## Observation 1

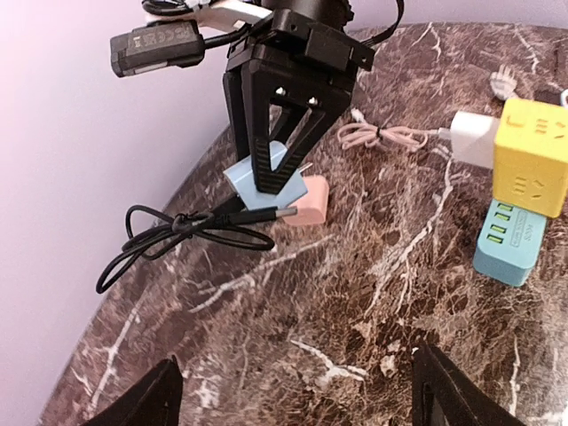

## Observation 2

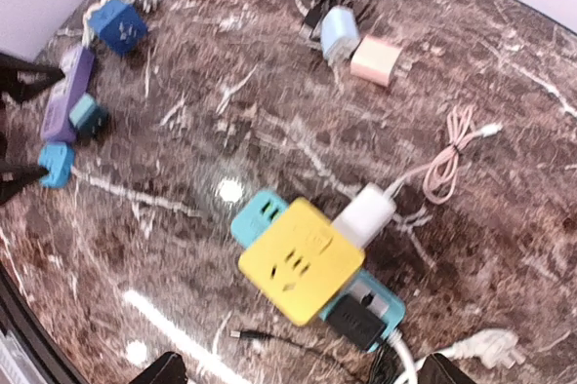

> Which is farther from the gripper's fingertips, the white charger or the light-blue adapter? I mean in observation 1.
the white charger
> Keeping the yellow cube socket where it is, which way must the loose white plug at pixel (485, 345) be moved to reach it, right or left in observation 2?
left
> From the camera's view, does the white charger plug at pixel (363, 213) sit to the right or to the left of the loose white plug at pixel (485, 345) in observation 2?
left
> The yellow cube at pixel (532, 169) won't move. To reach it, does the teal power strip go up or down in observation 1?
up
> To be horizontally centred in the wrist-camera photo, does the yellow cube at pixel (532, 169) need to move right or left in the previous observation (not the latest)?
left
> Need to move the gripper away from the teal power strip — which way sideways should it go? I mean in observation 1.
left
